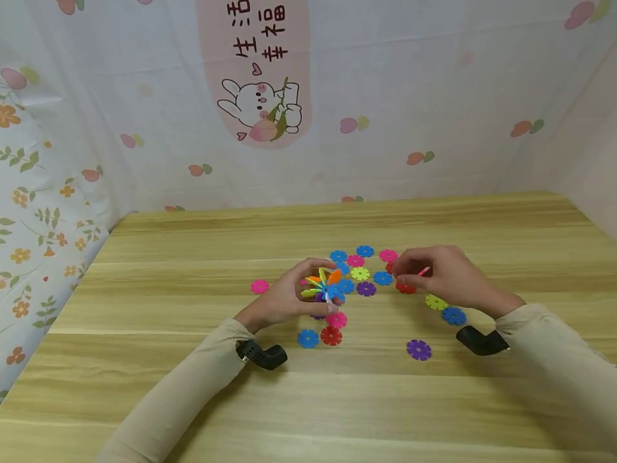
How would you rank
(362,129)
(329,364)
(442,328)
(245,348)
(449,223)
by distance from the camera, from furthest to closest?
(449,223) > (362,129) > (442,328) > (329,364) > (245,348)

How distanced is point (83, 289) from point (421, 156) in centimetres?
72.8

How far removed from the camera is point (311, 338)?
0.475 metres

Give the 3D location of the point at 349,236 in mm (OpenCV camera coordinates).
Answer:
(82, 11, 637)

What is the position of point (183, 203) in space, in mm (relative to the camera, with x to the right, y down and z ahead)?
(-307, -77, 705)

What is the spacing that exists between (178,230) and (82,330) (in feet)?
0.937

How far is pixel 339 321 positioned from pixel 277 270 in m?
0.156

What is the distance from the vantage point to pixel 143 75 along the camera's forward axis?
460 mm

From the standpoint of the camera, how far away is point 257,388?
418 mm

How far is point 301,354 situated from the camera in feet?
1.489

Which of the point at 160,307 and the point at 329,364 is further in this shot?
the point at 160,307

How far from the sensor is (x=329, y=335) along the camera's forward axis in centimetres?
47.8

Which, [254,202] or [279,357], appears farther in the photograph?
[254,202]

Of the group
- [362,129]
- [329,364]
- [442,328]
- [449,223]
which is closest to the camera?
[329,364]

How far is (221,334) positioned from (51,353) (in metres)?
0.314

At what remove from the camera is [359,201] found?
71.6 cm

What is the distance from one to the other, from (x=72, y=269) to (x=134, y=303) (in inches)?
6.74

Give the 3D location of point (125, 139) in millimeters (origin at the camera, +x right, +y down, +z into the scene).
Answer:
(-360, -202, 551)

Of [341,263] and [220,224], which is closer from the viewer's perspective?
[341,263]

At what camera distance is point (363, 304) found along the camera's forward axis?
20.41 inches

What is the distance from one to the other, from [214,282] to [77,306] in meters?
0.259

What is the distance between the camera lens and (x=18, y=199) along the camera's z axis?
0.450m

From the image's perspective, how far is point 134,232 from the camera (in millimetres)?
653
